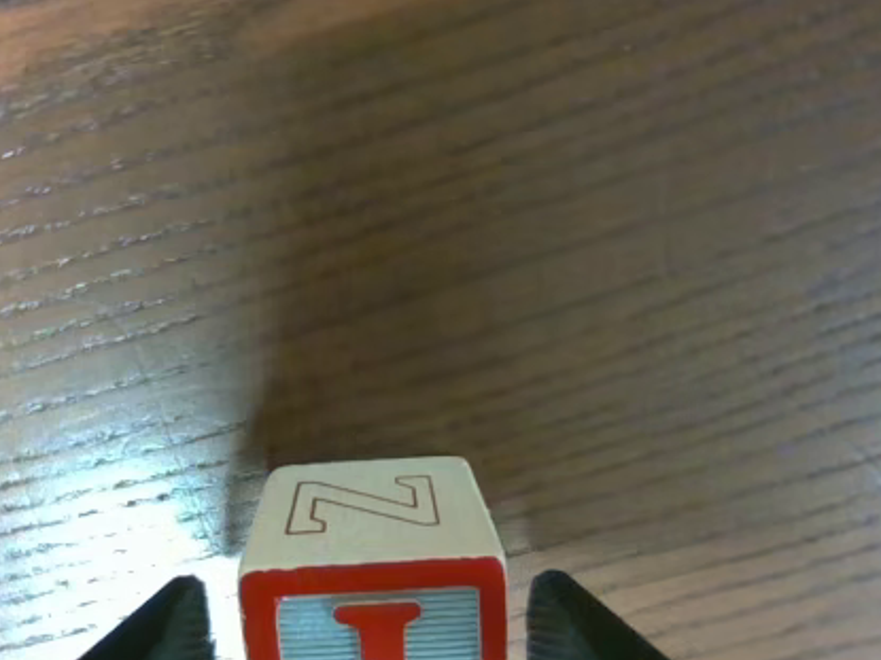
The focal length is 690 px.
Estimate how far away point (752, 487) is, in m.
0.102
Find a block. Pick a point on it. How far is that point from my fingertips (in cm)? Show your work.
Where the fingertips would meet: at (357, 627), depth: about 9.5 cm
Block: at (372, 576), depth: about 7.2 cm
Forward = object depth - fingertip depth = 7.2 - 9.5 = -2.3 cm
Right of the fingertips: about 0.2 cm
Down from the fingertips: about -1.4 cm
Straight-line distance = sqrt(forward^2 + right^2 + down^2) = sqrt((-2.3)^2 + 0.2^2 + (-1.4)^2) = 2.7 cm
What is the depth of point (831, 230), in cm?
9.3
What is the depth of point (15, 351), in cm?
9.8
